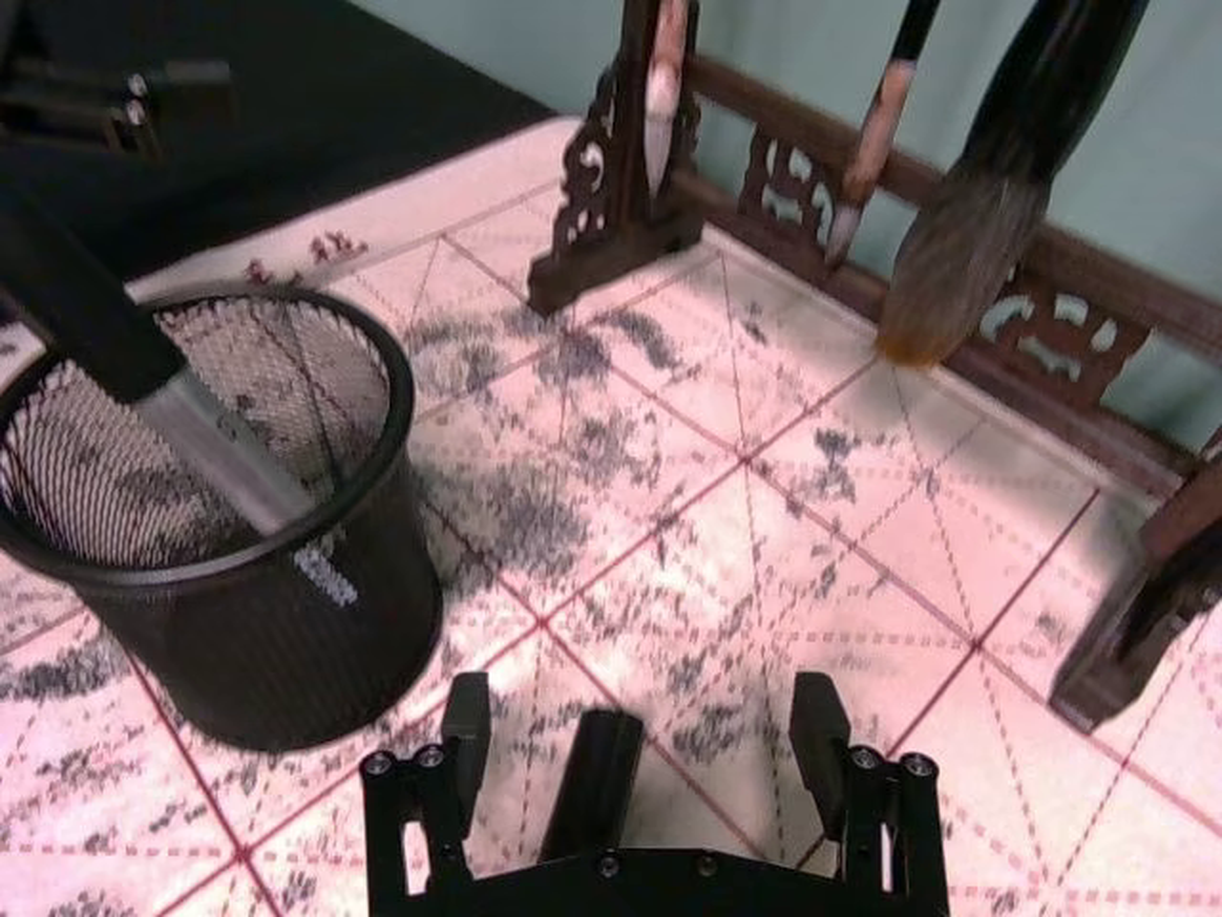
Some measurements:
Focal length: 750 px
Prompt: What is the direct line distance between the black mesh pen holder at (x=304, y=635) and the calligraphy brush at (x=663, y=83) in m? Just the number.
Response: 0.217

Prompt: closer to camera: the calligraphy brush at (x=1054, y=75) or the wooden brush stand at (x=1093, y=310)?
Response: calligraphy brush

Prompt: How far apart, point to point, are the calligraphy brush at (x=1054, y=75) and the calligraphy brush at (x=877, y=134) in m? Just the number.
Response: 0.056

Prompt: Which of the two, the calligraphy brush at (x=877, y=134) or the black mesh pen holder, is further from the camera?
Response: calligraphy brush

